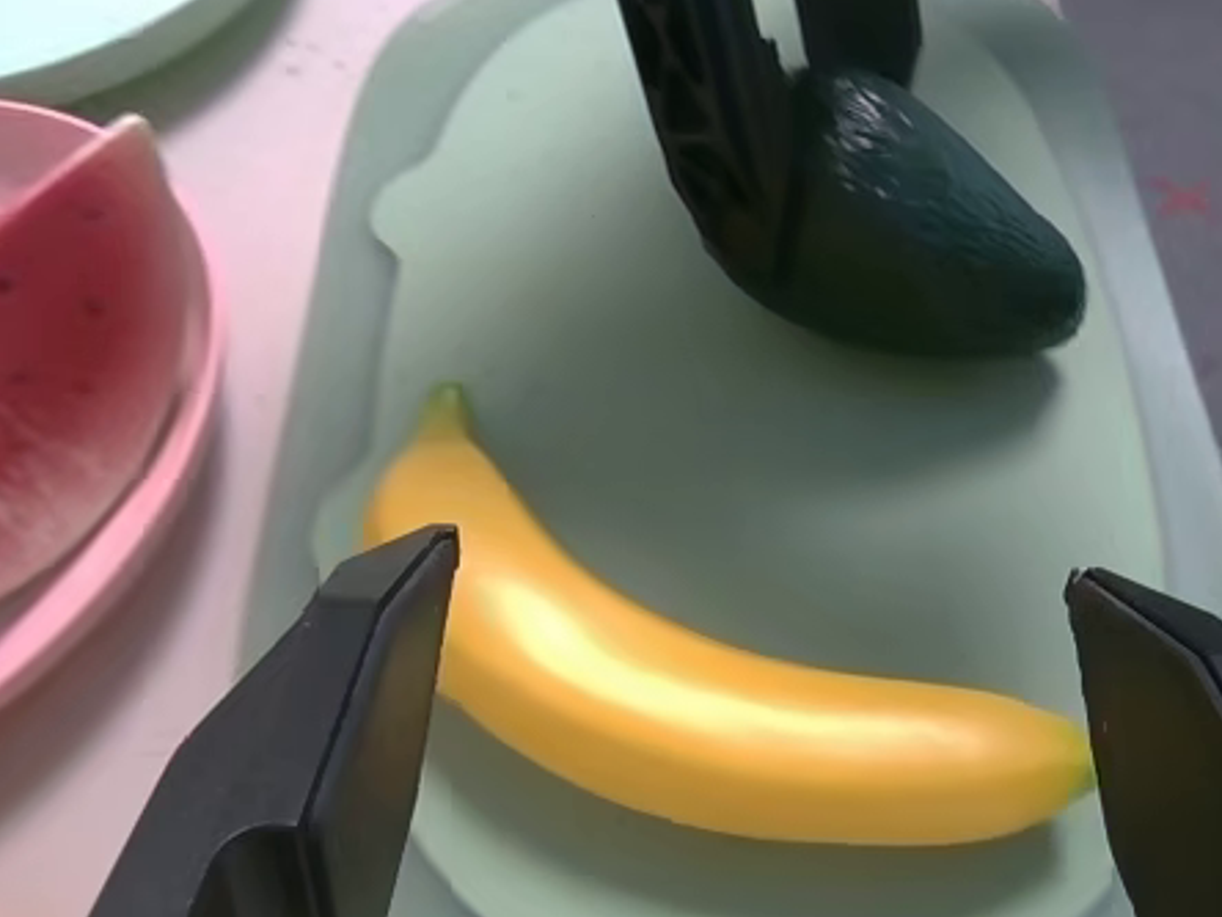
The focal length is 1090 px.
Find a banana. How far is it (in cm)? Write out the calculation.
Pixel: (686, 728)
Endpoints: (370, 505), (978, 838)
Apparent span = √((978 - 370)² + (838 - 505)²) = 693 px
Real span ≈ 13.4 cm
Depth = focal length · real span / apparent span = 1090 · 13.4 / 693 = 21.1 cm
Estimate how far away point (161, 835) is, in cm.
7.6
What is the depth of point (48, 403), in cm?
22.9
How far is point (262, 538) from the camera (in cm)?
25.2
